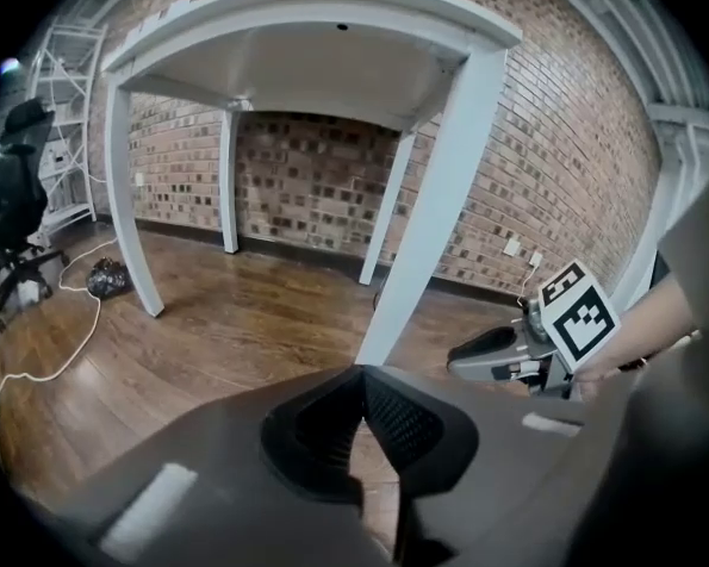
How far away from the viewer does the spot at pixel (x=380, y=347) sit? Somewhere near 14.4 in.
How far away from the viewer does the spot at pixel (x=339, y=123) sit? Somewhere near 22.6 in.
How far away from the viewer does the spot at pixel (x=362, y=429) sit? Somewhere near 14.4 in.
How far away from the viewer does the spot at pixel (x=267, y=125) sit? Somewhere near 22.6 in.
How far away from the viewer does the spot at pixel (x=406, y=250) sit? Somewhere near 10.1 in.
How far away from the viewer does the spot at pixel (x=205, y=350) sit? Somewhere near 16.7 in.
